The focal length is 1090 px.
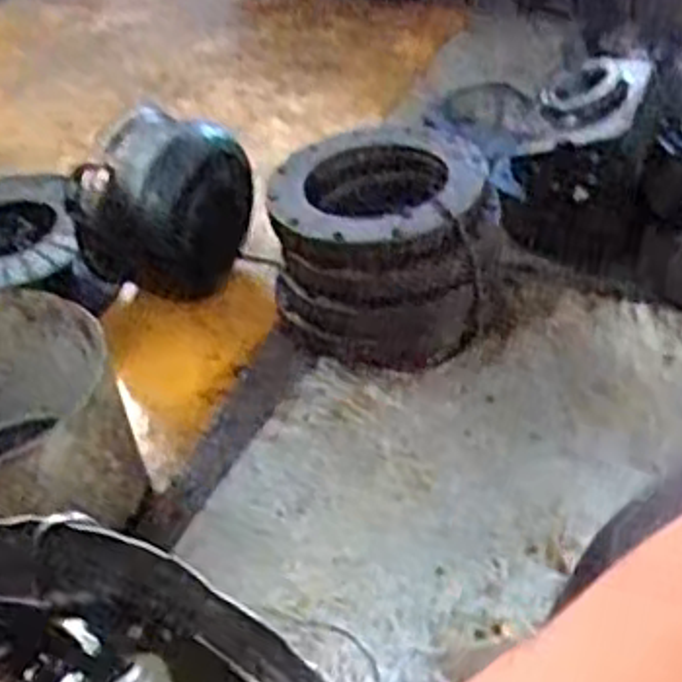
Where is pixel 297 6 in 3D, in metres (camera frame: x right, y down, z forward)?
(-0.082, -0.629, 2.058)

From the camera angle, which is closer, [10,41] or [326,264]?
[326,264]

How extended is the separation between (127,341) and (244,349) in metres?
0.14

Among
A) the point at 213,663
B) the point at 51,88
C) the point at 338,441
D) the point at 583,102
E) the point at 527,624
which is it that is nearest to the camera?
the point at 213,663

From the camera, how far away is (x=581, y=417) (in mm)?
1152

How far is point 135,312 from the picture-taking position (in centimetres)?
136.8

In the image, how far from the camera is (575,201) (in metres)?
1.36

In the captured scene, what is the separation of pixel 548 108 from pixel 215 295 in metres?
0.48

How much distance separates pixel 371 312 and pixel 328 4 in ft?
3.45

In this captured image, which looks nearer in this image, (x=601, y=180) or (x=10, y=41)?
(x=601, y=180)

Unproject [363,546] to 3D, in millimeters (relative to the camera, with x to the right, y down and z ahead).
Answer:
(22, 198, 1042)

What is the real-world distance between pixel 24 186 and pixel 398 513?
72.3cm

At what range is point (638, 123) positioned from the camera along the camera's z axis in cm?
129.4

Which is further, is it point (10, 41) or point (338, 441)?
point (10, 41)

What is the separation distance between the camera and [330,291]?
3.842 feet

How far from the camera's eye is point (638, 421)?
3.769ft

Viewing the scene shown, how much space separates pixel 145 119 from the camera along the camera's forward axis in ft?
4.32

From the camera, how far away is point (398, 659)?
3.091 ft

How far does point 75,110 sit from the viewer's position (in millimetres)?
1721

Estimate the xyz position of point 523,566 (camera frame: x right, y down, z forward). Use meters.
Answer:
(0.173, 0.214, 1.022)

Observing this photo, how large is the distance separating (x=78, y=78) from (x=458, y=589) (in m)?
1.15

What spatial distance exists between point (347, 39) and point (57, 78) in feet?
1.70

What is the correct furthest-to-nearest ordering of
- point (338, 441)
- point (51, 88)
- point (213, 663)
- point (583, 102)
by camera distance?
1. point (51, 88)
2. point (583, 102)
3. point (338, 441)
4. point (213, 663)
